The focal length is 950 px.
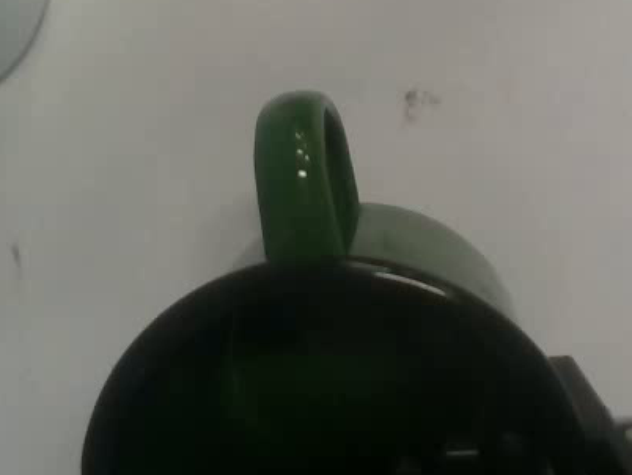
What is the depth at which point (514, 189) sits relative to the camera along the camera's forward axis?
0.260m

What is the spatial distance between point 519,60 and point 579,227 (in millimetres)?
49

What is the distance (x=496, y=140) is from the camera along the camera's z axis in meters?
0.261

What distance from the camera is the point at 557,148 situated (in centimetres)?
25.6

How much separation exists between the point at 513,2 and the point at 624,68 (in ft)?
0.116

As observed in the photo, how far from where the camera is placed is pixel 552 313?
25.7 cm

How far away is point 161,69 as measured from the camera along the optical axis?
290 mm

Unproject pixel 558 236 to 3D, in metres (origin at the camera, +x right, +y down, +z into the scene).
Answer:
(0.066, 0.000, 0.257)

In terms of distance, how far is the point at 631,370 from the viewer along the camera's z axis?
9.91 inches

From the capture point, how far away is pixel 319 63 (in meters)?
0.275

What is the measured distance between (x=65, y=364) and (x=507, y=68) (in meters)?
0.161

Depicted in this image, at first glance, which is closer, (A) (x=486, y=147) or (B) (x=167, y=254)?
(A) (x=486, y=147)

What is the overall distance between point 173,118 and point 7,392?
0.102 meters

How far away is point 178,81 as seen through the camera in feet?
0.945

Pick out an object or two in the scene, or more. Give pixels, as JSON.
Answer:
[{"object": "green mug", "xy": [294, 428]}]

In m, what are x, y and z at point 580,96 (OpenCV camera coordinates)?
(0.072, -0.038, 0.254)

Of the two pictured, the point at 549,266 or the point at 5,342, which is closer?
the point at 549,266

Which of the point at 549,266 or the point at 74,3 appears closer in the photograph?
the point at 549,266
